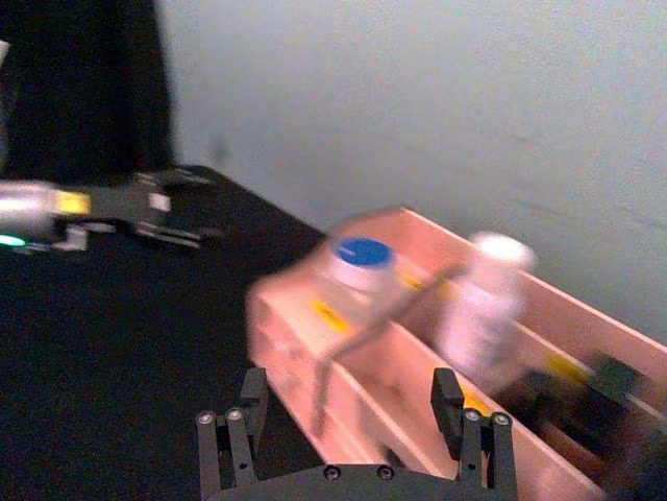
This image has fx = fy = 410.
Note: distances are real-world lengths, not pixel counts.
**Question:** So how far is pixel <343, 303> from pixel <631, 471>?
**Answer:** 0.227 m.

**Question:** Is the camera closer to pixel <46, 117> than to pixel <556, 76>? Return a boolean.
**Answer:** False

**Question:** How far back from the lens is pixel <343, 303>?
**Answer:** 0.373 m.

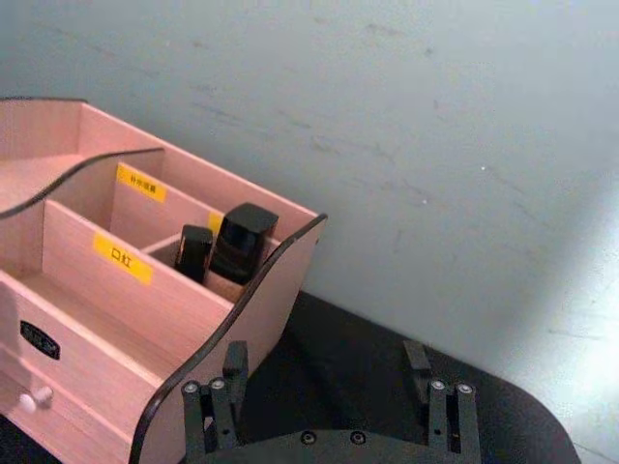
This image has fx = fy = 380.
**Question:** So how far is pixel <535, 330> from pixel <241, 226>?
**Answer:** 0.347 m.

**Question:** Is the camera closer to pixel <404, 328> than to pixel <333, 44>? Return a boolean.
**Answer:** False

**Question:** How far back from the lens is pixel <314, 408>?
**Answer:** 0.307 m.

